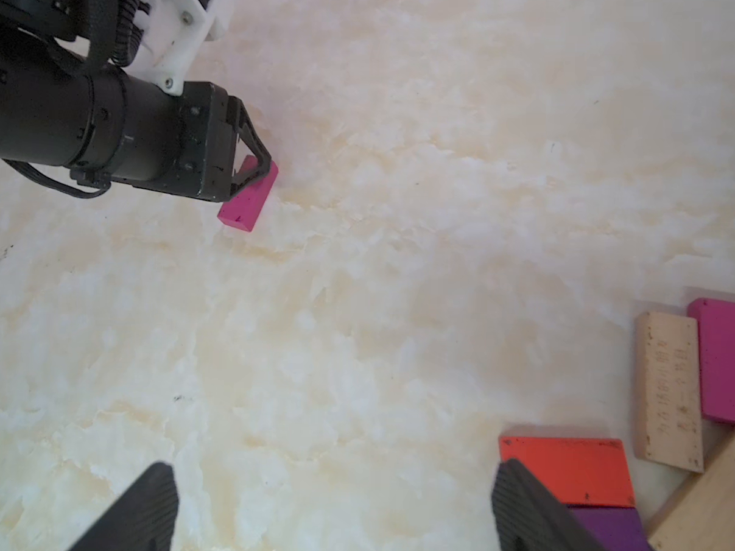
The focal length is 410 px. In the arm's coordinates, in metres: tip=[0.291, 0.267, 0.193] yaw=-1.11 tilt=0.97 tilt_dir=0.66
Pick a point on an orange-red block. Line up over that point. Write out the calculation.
Orange-red block: pixel (581, 467)
Spot straight below the gripper: (409, 484)
Gap right in the image: about 0.093 m
Gap up in the image: about 0.009 m
Image right, in the arm's axes = (cos(yaw), sin(yaw)) = (cos(-1.11), sin(-1.11)) = (0.445, -0.896)
Image up, in the arm's axes = (-sin(yaw), cos(yaw)) = (0.896, 0.445)
Move = gap right * image right + gap up * image up = 0.093 * (0.445, -0.896) + 0.009 * (0.896, 0.445) = (0.049, -0.079) m
New position = tip + move = (0.291, 0.267) + (0.049, -0.079) = (0.340, 0.188) m
Length of the move = sqrt(0.049^2 + (-0.079)^2) = 0.093 m
Already lined up (within 0.02 m)? 0.093 >= 0.02, so no
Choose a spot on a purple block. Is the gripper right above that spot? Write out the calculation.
Purple block: pixel (613, 523)
Spot straight below the gripper: (409, 484)
Gap right in the image: about 0.102 m
Gap up in the image: about -0.015 m
Image right, in the arm's axes = (cos(yaw), sin(yaw)) = (cos(-1.11), sin(-1.11)) = (0.445, -0.896)
Image up, in the arm's axes = (-sin(yaw), cos(yaw)) = (0.896, 0.445)
Move = gap right * image right + gap up * image up = 0.102 * (0.445, -0.896) + (-0.015) * (0.896, 0.445) = (0.032, -0.098) m
New position = tip + move = (0.291, 0.267) + (0.032, -0.098) = (0.323, 0.169) m
Length of the move = sqrt(0.032^2 + (-0.098)^2) = 0.103 m
Lined up (within 0.02 m)? 0.103 >= 0.02, so no
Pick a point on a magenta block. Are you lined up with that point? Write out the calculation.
Magenta block: pixel (731, 325)
Spot straight below the gripper: (409, 484)
Gap right in the image: about 0.182 m
Gap up in the image: about 0.075 m
Image right, in the arm's axes = (cos(yaw), sin(yaw)) = (cos(-1.11), sin(-1.11)) = (0.445, -0.896)
Image up, in the arm's axes = (-sin(yaw), cos(yaw)) = (0.896, 0.445)
Move = gap right * image right + gap up * image up = 0.182 * (0.445, -0.896) + 0.075 * (0.896, 0.445) = (0.148, -0.130) m
New position = tip + move = (0.291, 0.267) + (0.148, -0.130) = (0.439, 0.137) m
Length of the move = sqrt(0.148^2 + (-0.130)^2) = 0.197 m
Lined up (within 0.02 m)? 0.197 >= 0.02, so no
